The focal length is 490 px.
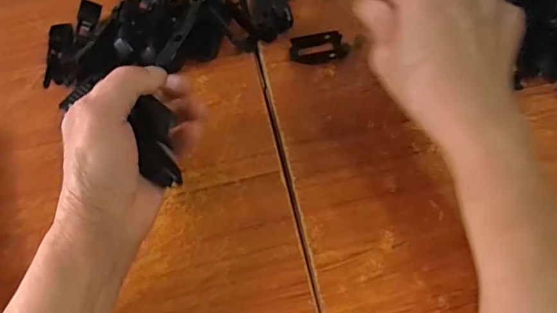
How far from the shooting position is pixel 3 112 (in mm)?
419

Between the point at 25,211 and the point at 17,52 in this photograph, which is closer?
the point at 25,211

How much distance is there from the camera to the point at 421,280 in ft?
1.08

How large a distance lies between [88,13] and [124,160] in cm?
21.3

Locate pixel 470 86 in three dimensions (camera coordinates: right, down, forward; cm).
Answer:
(10.8, -3.9, 27.5)

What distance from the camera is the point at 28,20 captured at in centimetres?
45.9

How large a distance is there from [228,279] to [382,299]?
0.342 feet

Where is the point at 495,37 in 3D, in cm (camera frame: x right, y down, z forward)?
(12.9, -7.1, 29.3)

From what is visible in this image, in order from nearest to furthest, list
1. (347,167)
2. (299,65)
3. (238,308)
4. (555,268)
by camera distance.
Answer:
1. (555,268)
2. (238,308)
3. (347,167)
4. (299,65)

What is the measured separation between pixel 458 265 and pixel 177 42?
0.28 m

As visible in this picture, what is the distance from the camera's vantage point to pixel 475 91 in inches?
10.80

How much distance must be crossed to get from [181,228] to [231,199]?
4.2 centimetres

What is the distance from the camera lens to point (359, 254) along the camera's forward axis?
34.1cm

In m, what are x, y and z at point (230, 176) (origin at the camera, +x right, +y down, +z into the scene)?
(-0.037, 0.015, 0.376)

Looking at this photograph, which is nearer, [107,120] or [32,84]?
[107,120]

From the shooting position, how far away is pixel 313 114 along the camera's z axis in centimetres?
39.7

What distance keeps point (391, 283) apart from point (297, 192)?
3.60 inches

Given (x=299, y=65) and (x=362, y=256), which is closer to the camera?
(x=362, y=256)

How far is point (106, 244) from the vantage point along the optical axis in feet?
0.97

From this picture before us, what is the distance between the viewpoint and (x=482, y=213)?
11.07 inches

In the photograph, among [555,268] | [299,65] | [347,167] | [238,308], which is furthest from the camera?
[299,65]

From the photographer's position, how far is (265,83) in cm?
41.4

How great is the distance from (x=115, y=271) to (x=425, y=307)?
20.0cm
